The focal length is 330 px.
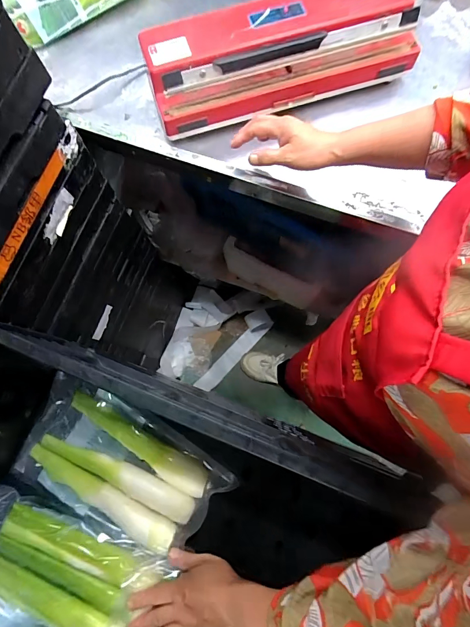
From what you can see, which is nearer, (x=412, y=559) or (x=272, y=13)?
(x=412, y=559)

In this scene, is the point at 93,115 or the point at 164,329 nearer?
the point at 93,115

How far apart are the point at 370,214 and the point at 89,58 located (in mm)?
590

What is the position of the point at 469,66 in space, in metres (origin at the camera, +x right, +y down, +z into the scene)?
(0.421, -0.445, 0.611)

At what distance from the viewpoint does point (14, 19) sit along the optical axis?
1.880ft

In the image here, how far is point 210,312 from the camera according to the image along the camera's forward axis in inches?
49.48

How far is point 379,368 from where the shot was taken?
0.980 feet

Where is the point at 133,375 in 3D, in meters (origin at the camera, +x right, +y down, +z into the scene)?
(-0.159, 0.096, 0.514)

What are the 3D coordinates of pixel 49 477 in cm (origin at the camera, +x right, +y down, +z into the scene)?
(-28.3, 24.9, 49.9)

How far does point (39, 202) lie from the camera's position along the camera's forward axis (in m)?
0.400

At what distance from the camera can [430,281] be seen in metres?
0.262

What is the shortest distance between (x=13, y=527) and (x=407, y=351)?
568 mm

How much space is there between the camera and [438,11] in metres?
0.628

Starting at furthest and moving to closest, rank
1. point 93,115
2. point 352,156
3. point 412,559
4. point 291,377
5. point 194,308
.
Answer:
point 194,308 > point 291,377 > point 93,115 > point 352,156 > point 412,559

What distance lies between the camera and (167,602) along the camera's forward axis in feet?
1.425

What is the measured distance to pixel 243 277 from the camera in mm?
1064

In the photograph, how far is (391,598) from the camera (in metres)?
0.268

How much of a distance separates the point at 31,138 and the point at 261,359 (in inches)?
37.36

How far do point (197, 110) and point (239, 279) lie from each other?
23.85 inches

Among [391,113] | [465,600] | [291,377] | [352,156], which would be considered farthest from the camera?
[291,377]

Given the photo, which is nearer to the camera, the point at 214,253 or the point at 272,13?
the point at 272,13

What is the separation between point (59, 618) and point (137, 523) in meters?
0.150

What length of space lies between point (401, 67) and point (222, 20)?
303mm
